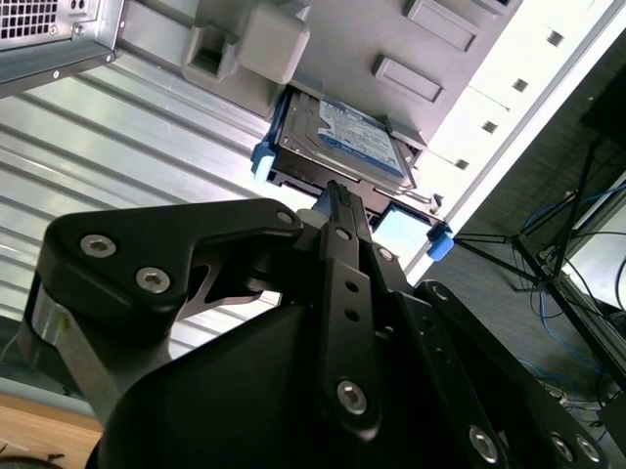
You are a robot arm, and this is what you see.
Is the disk at column 337, row 137 less than 50cm out from the lens? Answer: yes
the depth at the point at column 520, row 247? Tell me briefly. Answer: In this image, the depth of the point at column 520, row 247 is roughly 118.1cm.
What depth does the camera see the point at column 205, row 104 at? Tell me briefly. Answer: Looking through the camera, the point at column 205, row 104 is about 33.4cm away.
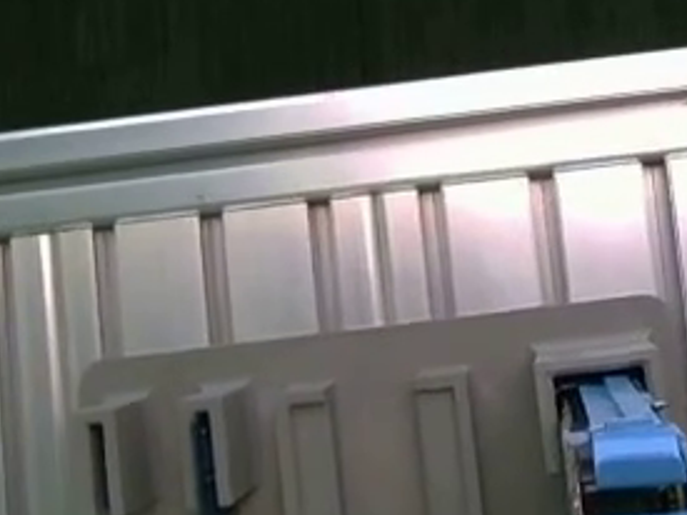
Is the rack at column 360, row 428 less than 10cm out from the lens? Answer: no
the depth at the point at column 241, row 23? Tell me briefly. Answer: In this image, the depth of the point at column 241, row 23 is roughly 117.8cm.
What depth does the camera see the point at column 430, row 336 at? Tell me briefly. Answer: Looking through the camera, the point at column 430, row 336 is about 33.6cm away.
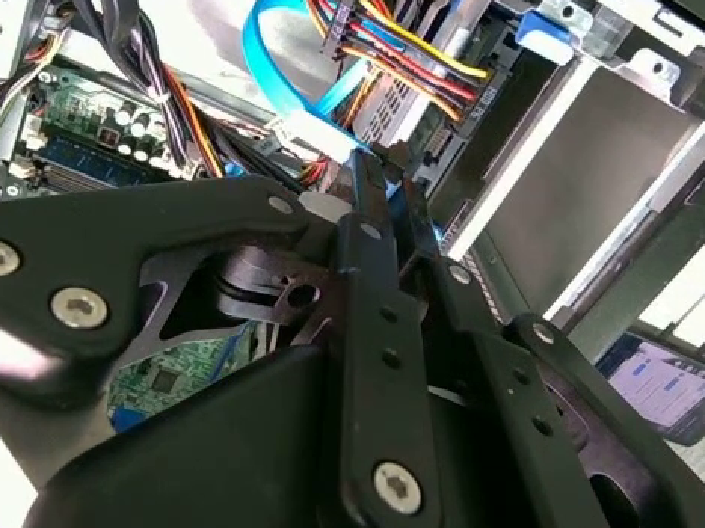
Is the point at column 424, row 64 less than 11cm out from the lens? Answer: no
the depth at the point at column 535, row 489? Tell me briefly. Answer: In this image, the depth of the point at column 535, row 489 is roughly 7.4cm.
What depth does the camera see the point at column 458, row 52 at? Tell me briefly. Answer: Looking through the camera, the point at column 458, row 52 is about 18.6cm away.
